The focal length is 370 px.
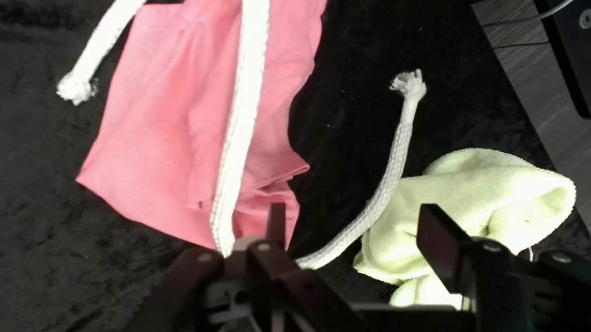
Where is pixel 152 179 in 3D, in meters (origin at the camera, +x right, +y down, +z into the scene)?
(-0.095, 0.009, 0.243)

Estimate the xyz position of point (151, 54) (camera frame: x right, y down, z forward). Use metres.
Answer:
(-0.094, -0.073, 0.241)

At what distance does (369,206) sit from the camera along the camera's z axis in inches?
11.82

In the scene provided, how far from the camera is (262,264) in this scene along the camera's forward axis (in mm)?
112

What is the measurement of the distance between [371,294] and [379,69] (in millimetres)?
200

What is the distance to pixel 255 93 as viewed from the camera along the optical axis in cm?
19.9

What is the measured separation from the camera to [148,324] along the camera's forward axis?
85mm

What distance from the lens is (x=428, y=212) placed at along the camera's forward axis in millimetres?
156

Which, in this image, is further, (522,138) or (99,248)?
(522,138)

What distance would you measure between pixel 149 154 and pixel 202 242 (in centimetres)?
7.5

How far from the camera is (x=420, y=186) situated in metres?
0.293

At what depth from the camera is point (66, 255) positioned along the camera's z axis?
0.263 m

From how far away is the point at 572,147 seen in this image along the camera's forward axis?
5.020 feet

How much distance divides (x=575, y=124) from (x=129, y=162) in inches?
70.04

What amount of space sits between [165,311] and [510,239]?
27.2cm

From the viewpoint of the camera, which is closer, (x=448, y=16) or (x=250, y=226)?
(x=250, y=226)

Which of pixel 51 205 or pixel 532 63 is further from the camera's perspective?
pixel 532 63
